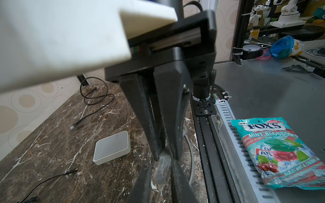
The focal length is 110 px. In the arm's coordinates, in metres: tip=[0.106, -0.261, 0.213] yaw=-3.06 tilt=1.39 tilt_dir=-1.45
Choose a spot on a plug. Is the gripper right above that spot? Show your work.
Plug: at (161, 167)
Spot straight below the gripper: (159, 167)
Gap right in the picture ≈ 0.002 m
Gap up in the picture ≈ -0.001 m
Picture right, in the arm's axes = (cos(yaw), sin(yaw)) = (cos(-3.06), sin(-3.06)) = (-0.997, -0.082)
Picture up, in the arm's axes = (-sin(yaw), cos(yaw)) = (0.082, -0.997)
Move = gap right * picture right + gap up * picture up = 0.002 * (-0.997, -0.082) + (-0.001) * (0.082, -0.997) = (-0.002, 0.001) m
Goal = tip + move = (0.106, -0.261) + (-0.002, 0.001) = (0.104, -0.260) m
Distance to move = sqrt((-0.002)^2 + 0.001^2) = 0.002 m
Lined up (within 0.02 m)? 0.002 < 0.02, so yes
